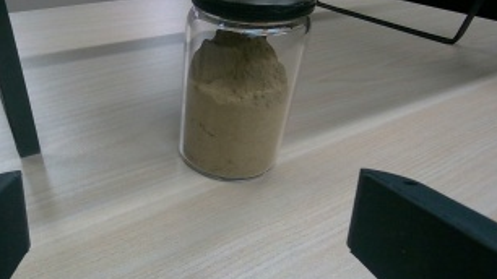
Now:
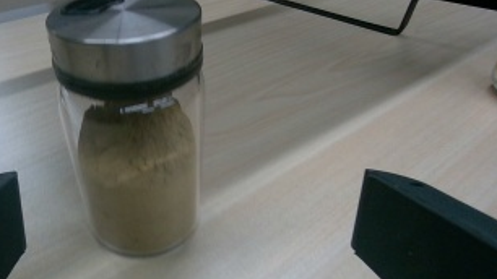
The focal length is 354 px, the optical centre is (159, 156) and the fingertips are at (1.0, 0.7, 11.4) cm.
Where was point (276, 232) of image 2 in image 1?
[346, 176]
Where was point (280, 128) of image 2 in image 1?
[341, 104]
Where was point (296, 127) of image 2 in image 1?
[357, 104]
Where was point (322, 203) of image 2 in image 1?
[386, 160]
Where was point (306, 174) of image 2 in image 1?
[369, 139]
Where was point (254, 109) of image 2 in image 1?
[315, 88]
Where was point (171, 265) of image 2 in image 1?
[253, 189]
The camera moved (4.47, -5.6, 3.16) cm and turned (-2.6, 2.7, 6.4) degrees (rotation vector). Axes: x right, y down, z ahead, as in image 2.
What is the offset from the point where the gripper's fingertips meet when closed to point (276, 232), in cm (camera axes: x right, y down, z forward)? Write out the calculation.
In image 1: (346, 176)
Lens distortion: small
Corrected for the turn = (346, 176) rotated by (2.6, -2.7, -6.4) degrees = (325, 140)
Disparity in y = 140 - 232 = -92 px
Pixels from centre = 140 - 156 = -16 px
Depth = (focal length × move down - pixels from centre × move ahead) / disparity = (354 × (-5.6) - (-16) × 3.16) / (-92) = (-1982.4 - (-50.56)) / (-92) = -1931.84 / (-92) = 21.0 cm
Right of the camera = (x - centre x) × depth / focal length = (276 - 159) × 21.0 / 354 = 6.9 cm
Down from the camera = (y - centre y) × depth / focal length = (232 - 156) × 21.0 / 354 = 4.5 cm
Offset = (right, down, depth) - fingertips = (6.9, 4.5, 21.0) - (1.0, 0.7, 11.4) = (5.9, 3.8, 9.6) cm
Would the fingertips close on that exact spot? no
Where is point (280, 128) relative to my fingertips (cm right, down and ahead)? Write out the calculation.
In image 1: (341, 104)
Lens distortion: small
Corrected for the turn = (341, 104) rotated by (2.6, -2.7, -6.4) degrees = (314, 70)
Disparity in y = 70 - 128 = -58 px
Pixels from centre = 70 - 156 = -86 px
Depth = (focal length × move down - pixels from centre × move ahead) / disparity = (354 × (-5.6) - (-86) × 3.16) / (-58) = (-1982.4 - (-271.76)) / (-58) = -1710.64 / (-58) = 29.5 cm
Right of the camera = (x - centre x) × depth / focal length = (280 - 159) × 29.5 / 354 = 10.1 cm
Down from the camera = (y - centre y) × depth / focal length = (128 - 156) × 29.5 / 354 = -2.3 cm
Offset = (right, down, depth) - fingertips = (10.1, -2.3, 29.5) - (1.0, 0.7, 11.4) = (9.1, -3.0, 18.1) cm
Would the fingertips close on that exact spot? no
